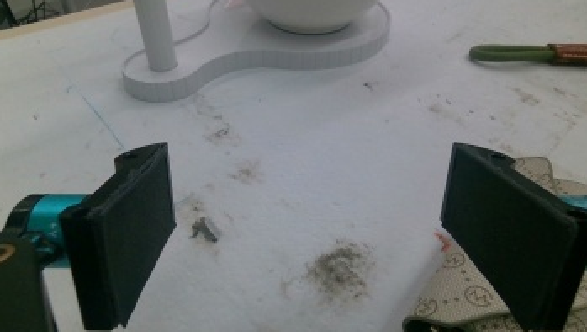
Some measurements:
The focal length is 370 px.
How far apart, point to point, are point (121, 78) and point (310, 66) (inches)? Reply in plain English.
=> 5.7 inches
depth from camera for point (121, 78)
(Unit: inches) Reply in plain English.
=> It's 10.7 inches away.
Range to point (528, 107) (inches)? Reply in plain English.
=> I'd say 10.6 inches.
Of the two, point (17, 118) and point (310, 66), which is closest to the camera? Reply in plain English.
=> The nearer one is point (17, 118).
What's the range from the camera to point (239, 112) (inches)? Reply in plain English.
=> I'd say 9.7 inches.
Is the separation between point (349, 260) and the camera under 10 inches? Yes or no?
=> yes
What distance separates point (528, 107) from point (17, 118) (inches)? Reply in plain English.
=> Roughly 13.9 inches in a straight line.
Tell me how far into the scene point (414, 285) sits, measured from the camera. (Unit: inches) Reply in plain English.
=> Maybe 6.5 inches.
